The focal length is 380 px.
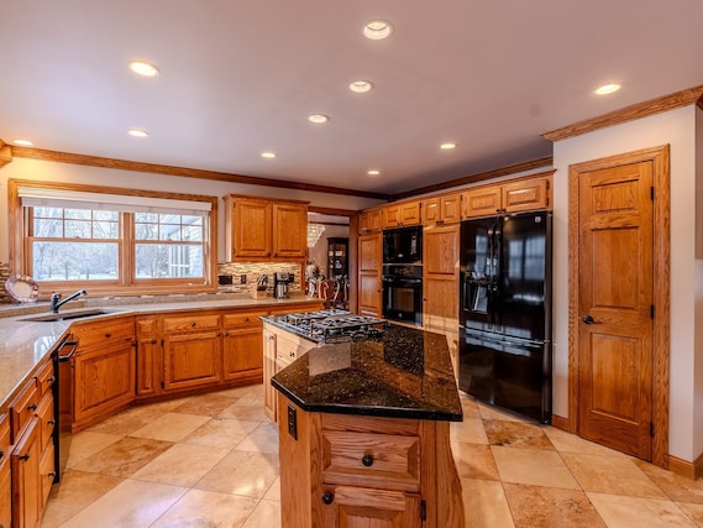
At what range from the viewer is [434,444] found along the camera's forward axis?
1220mm

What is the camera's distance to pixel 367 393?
4.41ft

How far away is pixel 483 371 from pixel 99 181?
4210 mm

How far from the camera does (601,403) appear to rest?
9.04 feet

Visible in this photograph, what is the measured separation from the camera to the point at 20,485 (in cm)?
148

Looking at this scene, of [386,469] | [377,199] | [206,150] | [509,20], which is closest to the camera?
[386,469]

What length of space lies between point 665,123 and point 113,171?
4.74 meters

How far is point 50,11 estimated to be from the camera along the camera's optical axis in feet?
5.27

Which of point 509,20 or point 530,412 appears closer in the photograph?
point 509,20

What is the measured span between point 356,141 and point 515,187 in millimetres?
1435

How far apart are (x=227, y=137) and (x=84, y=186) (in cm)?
174

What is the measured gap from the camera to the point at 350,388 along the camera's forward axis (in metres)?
1.40

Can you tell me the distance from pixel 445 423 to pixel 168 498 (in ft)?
6.05

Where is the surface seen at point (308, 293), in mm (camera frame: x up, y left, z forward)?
(-407, 590, 5214)

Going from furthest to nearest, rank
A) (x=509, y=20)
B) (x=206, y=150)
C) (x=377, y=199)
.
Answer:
(x=377, y=199)
(x=206, y=150)
(x=509, y=20)

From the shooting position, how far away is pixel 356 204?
5.42m

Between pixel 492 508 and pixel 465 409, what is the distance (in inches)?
57.0

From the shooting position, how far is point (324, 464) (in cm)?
128

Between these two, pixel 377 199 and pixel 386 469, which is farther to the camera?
pixel 377 199

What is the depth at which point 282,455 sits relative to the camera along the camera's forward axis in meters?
1.48

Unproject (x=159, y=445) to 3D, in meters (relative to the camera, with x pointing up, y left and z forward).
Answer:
(-1.34, 1.41, 2.82)

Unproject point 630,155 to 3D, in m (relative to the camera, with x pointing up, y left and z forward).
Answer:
(0.74, -1.91, 2.58)
